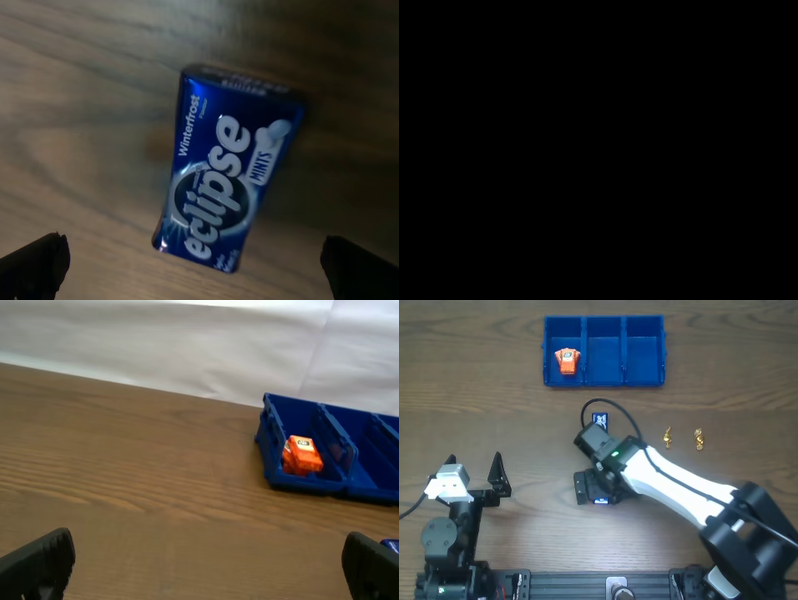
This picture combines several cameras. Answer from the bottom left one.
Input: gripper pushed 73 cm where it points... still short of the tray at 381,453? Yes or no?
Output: no
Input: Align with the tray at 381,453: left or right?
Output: right
